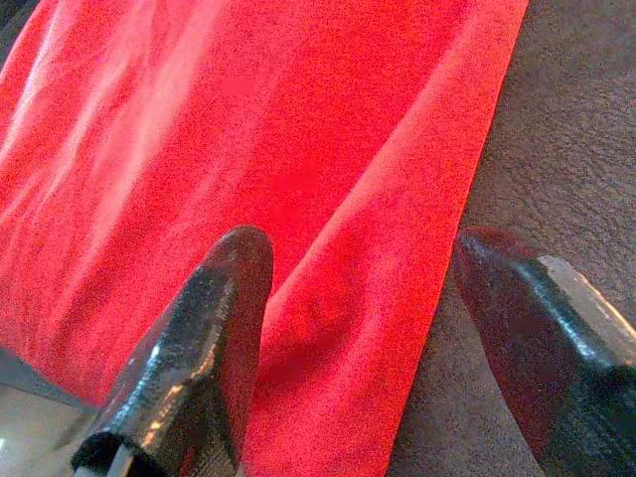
Straight-line distance, pixel [305, 218] to the red cloth @ [230, 179] in centimetres? Return JSON.
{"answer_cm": 4}
Give me the direct distance from pixel [228, 57] to pixel [627, 196]. Report lengths in centimetres. Return JSON.
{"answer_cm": 16}
Does this frame include the sofa seat? Return JSON.
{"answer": true}
